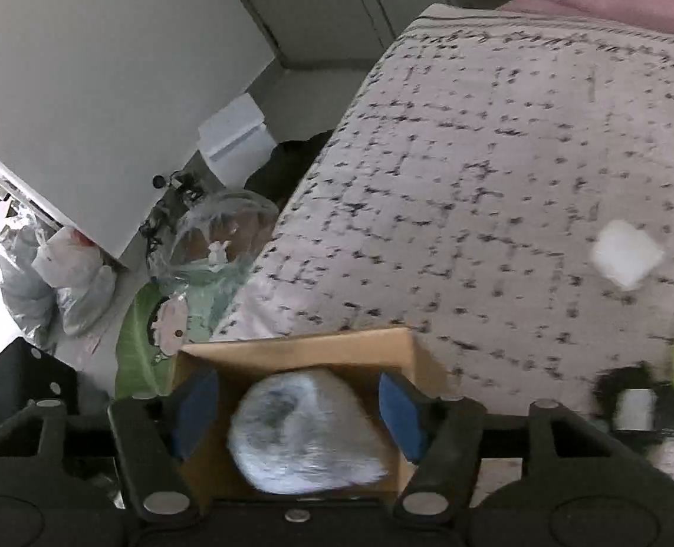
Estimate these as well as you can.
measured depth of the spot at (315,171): 43.2 cm
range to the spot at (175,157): 126.1 cm
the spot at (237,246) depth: 105.9 cm
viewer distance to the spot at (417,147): 39.1 cm
